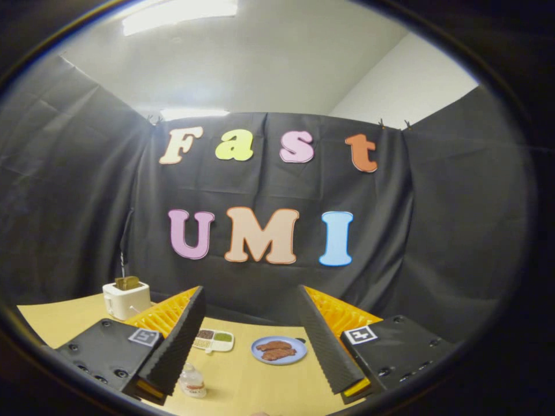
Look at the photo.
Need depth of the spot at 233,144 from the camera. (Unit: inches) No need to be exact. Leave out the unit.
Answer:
43
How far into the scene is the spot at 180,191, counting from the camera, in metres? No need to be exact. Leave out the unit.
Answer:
1.05
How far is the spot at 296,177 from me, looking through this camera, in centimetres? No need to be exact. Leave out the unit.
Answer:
99
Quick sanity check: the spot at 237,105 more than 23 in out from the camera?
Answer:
Yes
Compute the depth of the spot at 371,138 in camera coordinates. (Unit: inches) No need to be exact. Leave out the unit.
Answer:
40
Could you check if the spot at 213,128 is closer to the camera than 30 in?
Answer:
No
